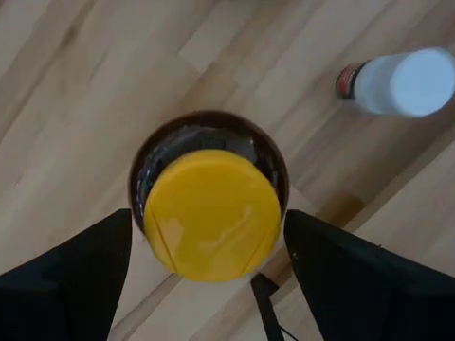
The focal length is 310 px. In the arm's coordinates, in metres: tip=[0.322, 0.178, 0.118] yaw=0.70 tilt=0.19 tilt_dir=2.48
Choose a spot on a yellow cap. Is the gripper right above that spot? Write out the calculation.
Yellow cap: at (211, 213)
Spot straight below the gripper: (215, 227)
Offset right in the image ~ -0.001 m
Offset up in the image ~ 0.008 m
Image right, in the arm's axes = (cos(yaw), sin(yaw)) = (cos(0.70), sin(0.70)) = (0.765, 0.644)
Image up, in the arm's axes = (-sin(yaw), cos(yaw)) = (-0.644, 0.765)
Move = offset right * image right + offset up * image up = -0.001 * (0.765, 0.644) + 0.008 * (-0.644, 0.765) = (-0.006, 0.005) m
New position = tip + move = (0.322, 0.178) + (-0.006, 0.005) = (0.316, 0.183) m
Length of the move = sqrt((-0.006)**2 + 0.005**2) = 0.008 m
Lined up (within 0.02 m)? 0.008 < 0.02, so yes
